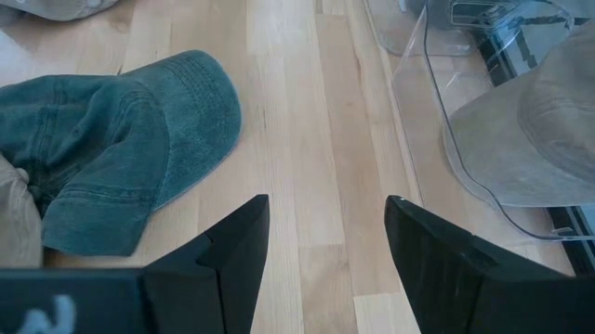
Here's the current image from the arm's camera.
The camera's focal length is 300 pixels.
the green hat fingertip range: 234 mm
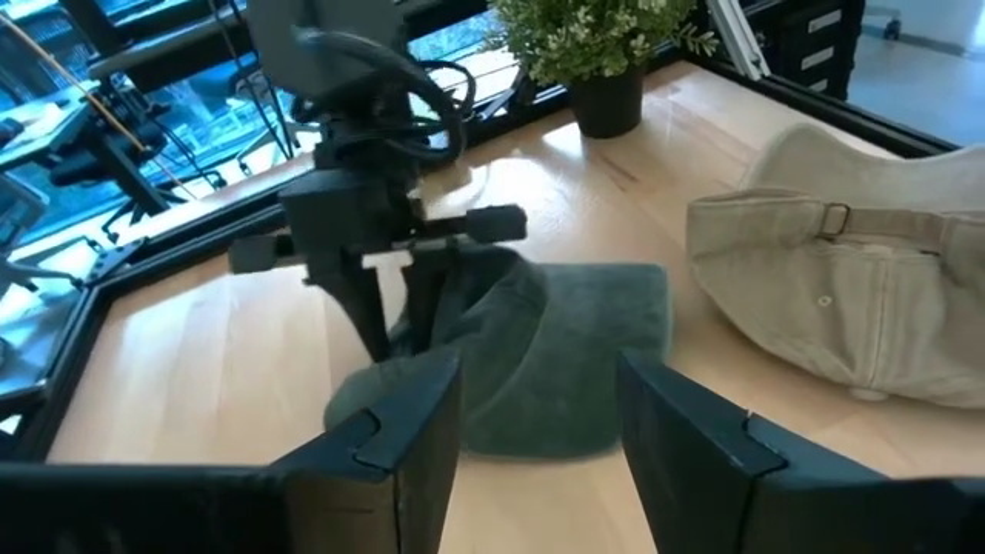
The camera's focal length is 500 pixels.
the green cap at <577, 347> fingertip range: 203 mm
